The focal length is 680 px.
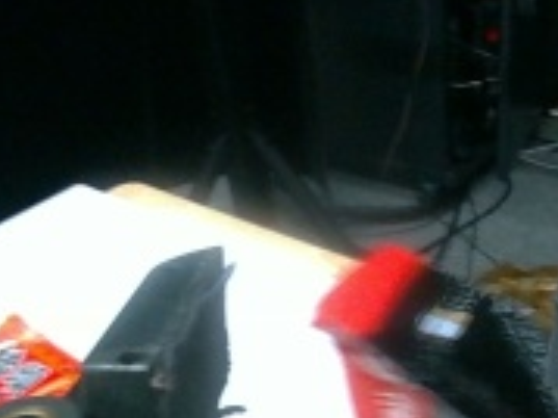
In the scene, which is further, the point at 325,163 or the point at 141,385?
the point at 325,163

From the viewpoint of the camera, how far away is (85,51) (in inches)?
59.14

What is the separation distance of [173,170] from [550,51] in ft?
4.07

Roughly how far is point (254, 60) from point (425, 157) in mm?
493

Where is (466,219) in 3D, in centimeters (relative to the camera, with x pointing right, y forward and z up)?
(50.4, 179.9, -3.0)

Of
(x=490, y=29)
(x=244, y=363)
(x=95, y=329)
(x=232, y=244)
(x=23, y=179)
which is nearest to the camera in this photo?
(x=244, y=363)

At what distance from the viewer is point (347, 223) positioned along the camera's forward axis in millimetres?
1831

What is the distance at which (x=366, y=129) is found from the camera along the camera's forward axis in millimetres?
1670

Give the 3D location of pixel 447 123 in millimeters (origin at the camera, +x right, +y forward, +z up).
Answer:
(429, 1721, 216)

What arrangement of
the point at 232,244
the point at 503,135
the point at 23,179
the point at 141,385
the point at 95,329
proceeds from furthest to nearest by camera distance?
the point at 503,135
the point at 23,179
the point at 232,244
the point at 95,329
the point at 141,385

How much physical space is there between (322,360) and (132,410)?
0.42 meters

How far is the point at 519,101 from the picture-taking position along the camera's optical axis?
1729 mm

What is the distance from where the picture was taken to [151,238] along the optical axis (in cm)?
67.1

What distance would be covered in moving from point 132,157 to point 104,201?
36.67 inches

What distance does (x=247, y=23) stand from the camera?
162.0cm

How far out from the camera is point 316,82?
1565 millimetres

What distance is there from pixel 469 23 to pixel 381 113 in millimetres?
398

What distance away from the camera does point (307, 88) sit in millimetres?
1576

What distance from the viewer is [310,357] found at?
48.4 centimetres

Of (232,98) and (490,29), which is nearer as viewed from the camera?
(232,98)

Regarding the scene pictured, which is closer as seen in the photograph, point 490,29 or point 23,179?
point 23,179

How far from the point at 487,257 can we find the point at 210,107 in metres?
0.79

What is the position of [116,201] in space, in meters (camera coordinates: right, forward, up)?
(-0.175, 0.754, 0.007)
